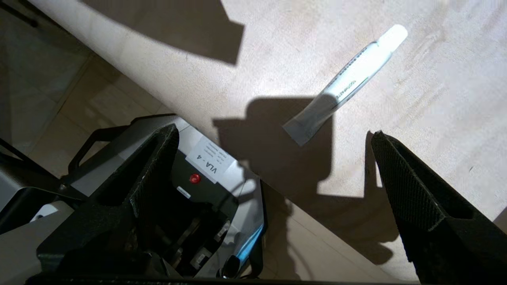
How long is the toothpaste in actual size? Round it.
8 cm
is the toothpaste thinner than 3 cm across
yes
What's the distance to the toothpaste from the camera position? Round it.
12 cm
